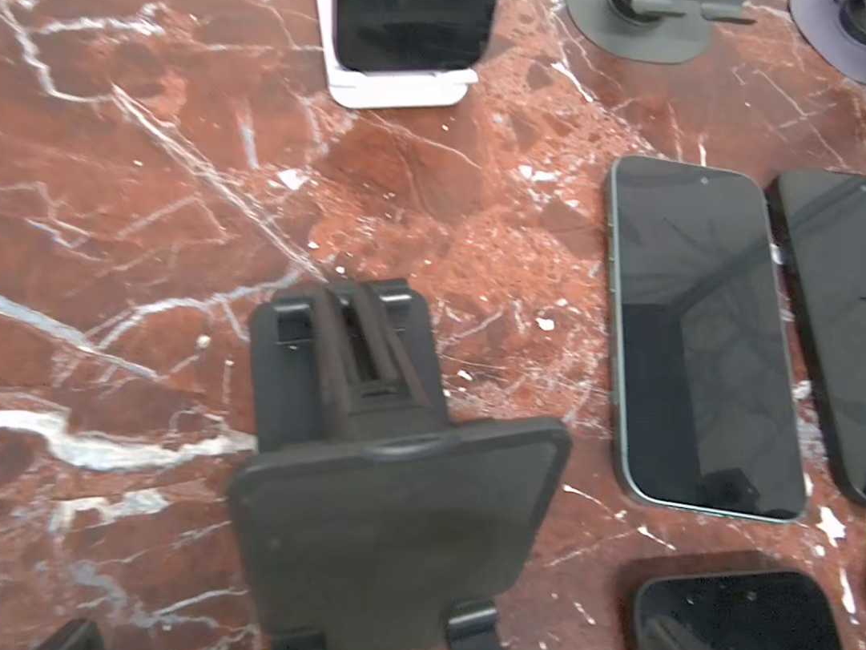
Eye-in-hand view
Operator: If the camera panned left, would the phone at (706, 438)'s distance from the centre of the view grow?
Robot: yes
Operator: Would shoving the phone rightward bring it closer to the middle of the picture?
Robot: no
